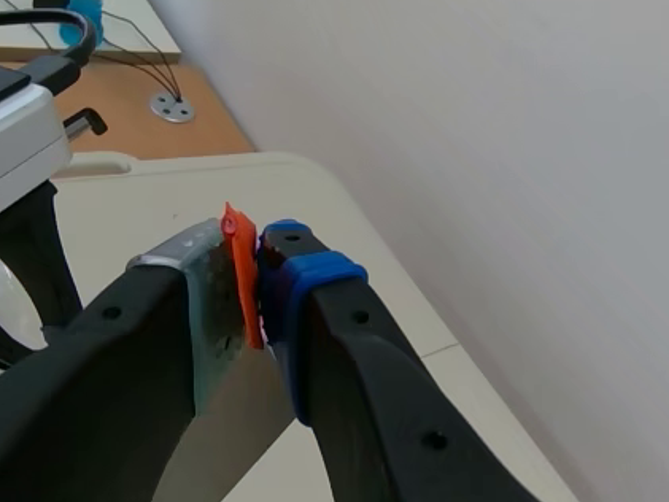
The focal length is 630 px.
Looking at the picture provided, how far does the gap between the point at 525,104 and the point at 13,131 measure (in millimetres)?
561

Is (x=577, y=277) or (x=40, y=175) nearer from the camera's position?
(x=40, y=175)

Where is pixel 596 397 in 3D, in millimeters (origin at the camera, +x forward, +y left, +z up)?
(643, -266, -149)

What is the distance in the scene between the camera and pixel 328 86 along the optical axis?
859 mm

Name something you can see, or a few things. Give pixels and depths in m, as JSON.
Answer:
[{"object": "small orange handle", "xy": [247, 272], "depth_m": 0.120}]

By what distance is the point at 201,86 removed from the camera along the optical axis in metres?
1.072

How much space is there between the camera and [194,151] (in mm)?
956

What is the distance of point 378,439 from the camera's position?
0.067m

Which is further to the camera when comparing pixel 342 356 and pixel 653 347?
pixel 653 347

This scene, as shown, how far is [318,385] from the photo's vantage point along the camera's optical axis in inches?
3.85

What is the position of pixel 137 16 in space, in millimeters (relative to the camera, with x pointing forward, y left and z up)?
(1115, 363, 432)

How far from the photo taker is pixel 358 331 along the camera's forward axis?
0.288 ft

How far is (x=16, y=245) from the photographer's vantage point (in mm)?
242

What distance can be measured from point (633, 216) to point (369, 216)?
35.0cm

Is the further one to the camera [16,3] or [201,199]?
[16,3]

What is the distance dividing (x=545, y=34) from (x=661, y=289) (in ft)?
0.879

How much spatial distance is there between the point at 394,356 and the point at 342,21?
79.9 centimetres

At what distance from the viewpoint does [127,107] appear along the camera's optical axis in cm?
95.6
